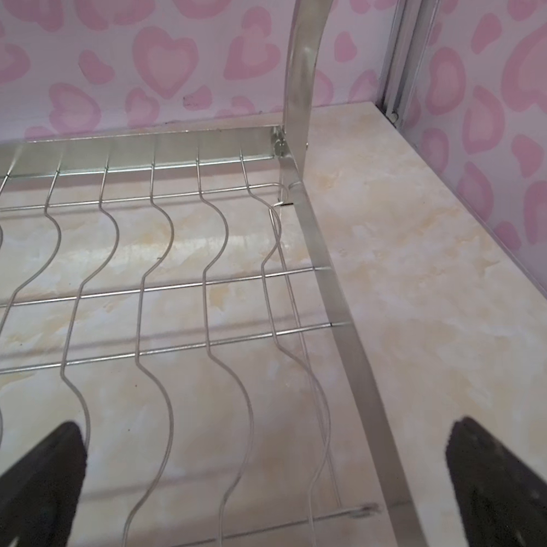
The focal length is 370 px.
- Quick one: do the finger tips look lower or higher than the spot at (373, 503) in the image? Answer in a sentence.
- The finger tips are higher in the image.
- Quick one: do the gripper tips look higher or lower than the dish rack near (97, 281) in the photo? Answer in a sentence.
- The gripper tips are lower in the photo.
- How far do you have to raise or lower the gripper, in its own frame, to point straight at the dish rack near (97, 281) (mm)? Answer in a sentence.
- The TCP, moving up or down in the end effector's frame to center on the dish rack near (97, 281), needs to go 70 millimetres down.
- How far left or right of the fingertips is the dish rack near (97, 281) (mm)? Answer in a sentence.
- Seen from the wrist camera, the dish rack near (97, 281) is offset from the fingertips by 129 millimetres to the left.
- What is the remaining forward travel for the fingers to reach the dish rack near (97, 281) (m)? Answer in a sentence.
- Only counting the approach direction, the dish rack near (97, 281) is forward of the fingertip plane by 0.173 metres.
